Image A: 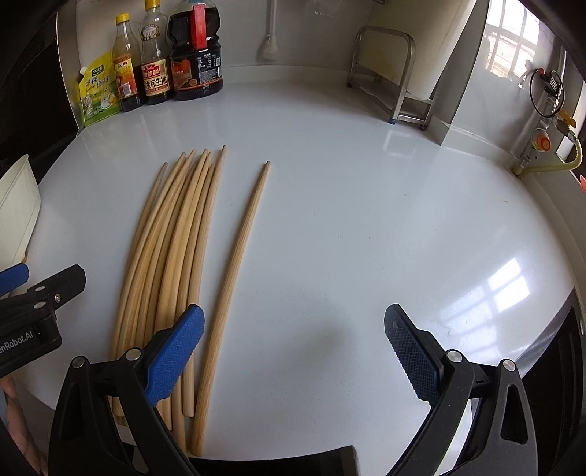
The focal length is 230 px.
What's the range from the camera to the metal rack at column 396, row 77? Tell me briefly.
About 26.0 centimeters from the camera.

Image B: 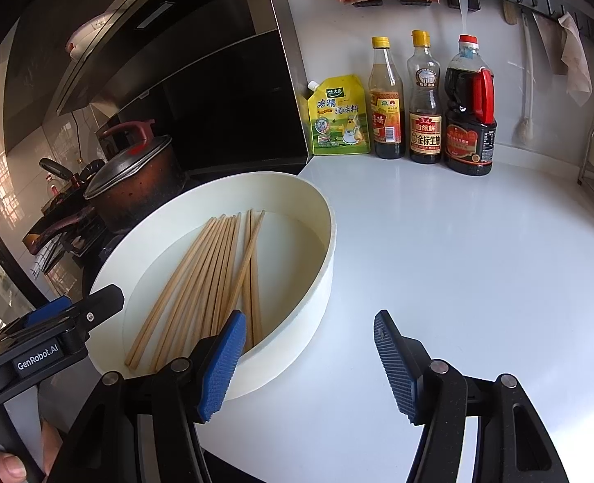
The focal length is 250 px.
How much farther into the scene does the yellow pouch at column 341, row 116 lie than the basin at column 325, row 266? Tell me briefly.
31.4 centimeters behind.

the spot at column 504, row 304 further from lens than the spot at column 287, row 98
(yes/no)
No

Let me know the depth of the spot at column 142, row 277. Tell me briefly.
30.7 centimeters or so.

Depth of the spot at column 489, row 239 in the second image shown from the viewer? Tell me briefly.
Looks like 25.1 centimeters.

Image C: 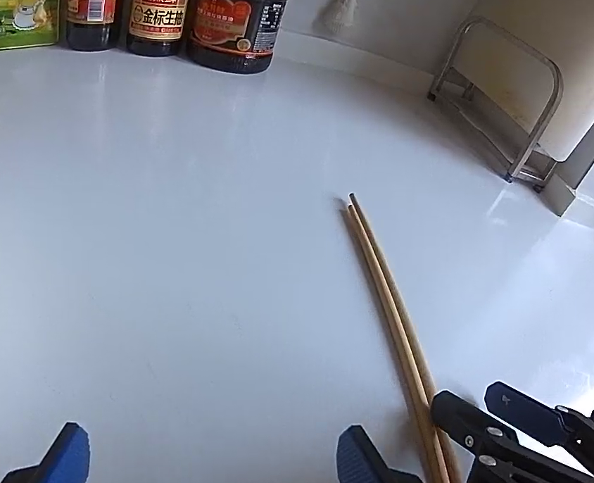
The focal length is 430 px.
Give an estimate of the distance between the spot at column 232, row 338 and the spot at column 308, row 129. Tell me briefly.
Just about 25.3 centimeters.

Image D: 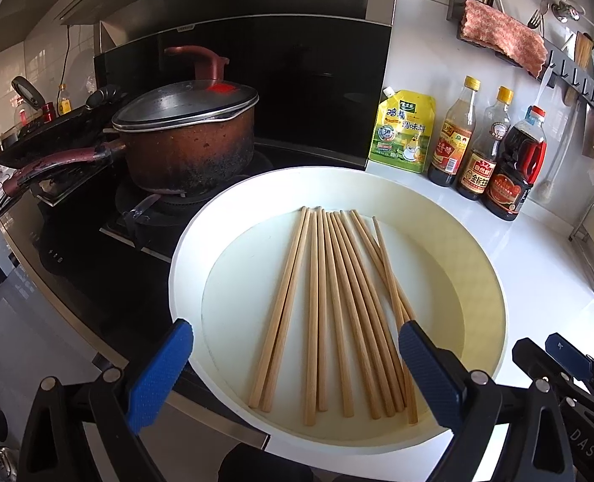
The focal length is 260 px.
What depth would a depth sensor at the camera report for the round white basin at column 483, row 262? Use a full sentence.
The camera is 21.2 centimeters from the round white basin at column 483, row 262.

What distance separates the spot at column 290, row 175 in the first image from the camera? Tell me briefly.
It's 20.1 centimeters away.

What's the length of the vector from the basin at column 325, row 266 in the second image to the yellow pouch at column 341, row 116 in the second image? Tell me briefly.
Straight line: 42.8 centimeters.

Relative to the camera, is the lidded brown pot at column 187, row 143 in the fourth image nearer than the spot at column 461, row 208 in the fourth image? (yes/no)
Yes

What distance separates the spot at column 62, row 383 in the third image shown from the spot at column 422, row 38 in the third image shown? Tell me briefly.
Estimated: 64.8 centimeters.

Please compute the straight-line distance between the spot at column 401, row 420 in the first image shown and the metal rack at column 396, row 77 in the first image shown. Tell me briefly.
Straight line: 43.3 centimeters.

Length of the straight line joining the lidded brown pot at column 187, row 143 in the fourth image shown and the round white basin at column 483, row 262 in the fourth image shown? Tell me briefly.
Best guess: 32.7 centimeters.

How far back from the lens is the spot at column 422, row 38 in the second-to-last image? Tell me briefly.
About 59.1 centimeters from the camera.

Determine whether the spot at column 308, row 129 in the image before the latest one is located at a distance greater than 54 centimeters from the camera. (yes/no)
No

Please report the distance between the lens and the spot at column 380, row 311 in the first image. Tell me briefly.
About 13.5 centimeters.

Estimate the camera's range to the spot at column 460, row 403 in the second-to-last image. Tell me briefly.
It's roughly 18.6 centimeters from the lens.

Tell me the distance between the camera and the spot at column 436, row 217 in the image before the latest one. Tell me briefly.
36.2 centimeters or so.

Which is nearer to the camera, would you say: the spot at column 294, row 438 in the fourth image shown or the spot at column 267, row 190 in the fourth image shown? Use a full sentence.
The spot at column 294, row 438 in the fourth image shown is closest.

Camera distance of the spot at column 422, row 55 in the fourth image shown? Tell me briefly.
Somewhere near 38.6 centimeters.

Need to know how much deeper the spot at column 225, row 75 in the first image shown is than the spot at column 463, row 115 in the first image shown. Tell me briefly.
That's about 11.9 centimeters.

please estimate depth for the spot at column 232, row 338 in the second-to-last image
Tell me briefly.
About 20.2 centimeters from the camera.

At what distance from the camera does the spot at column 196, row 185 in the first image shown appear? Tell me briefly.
Maybe 17.6 centimeters.

